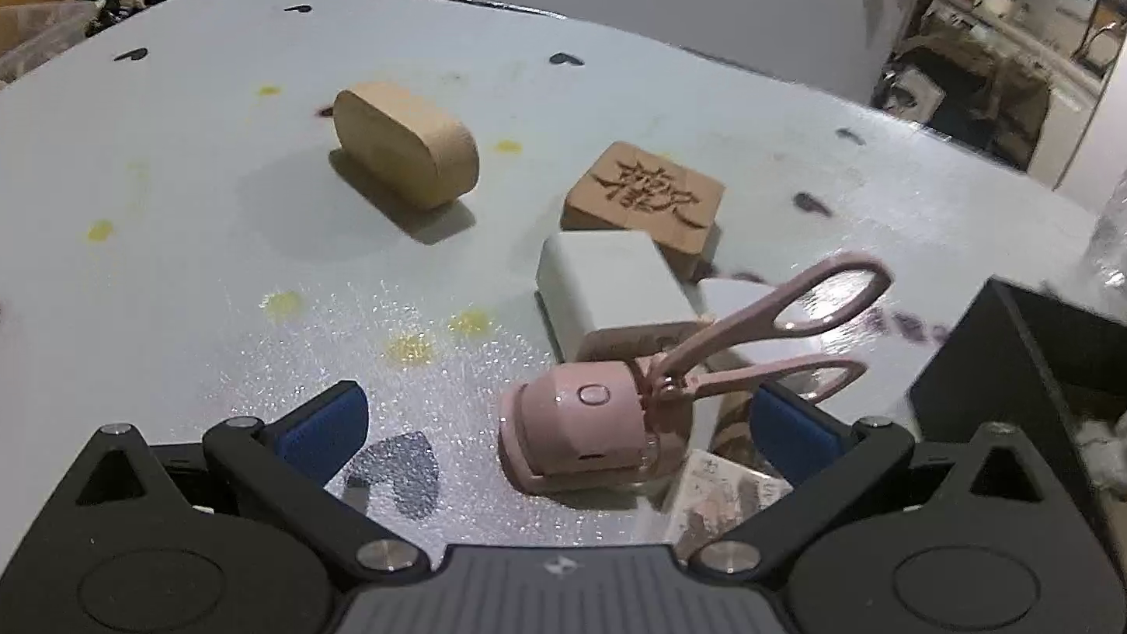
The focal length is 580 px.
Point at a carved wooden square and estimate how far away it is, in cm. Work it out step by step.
Pixel: (645, 190)
Edge pixels: (580, 178), (711, 234)
Apparent span = √((711 - 580)² + (234 - 178)²) = 142 px
Physical span ≈ 6.5 cm
Depth = focal length × physical span / apparent span = 580 × 6.5 / 142 = 26.5 cm
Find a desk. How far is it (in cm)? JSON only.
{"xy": [171, 228], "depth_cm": 21.5}
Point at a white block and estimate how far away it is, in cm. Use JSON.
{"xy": [606, 291], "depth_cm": 19.7}
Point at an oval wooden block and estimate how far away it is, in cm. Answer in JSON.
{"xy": [404, 144], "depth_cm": 24.2}
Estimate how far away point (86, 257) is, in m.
0.189
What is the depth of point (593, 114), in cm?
37.6
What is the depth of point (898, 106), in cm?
112.6
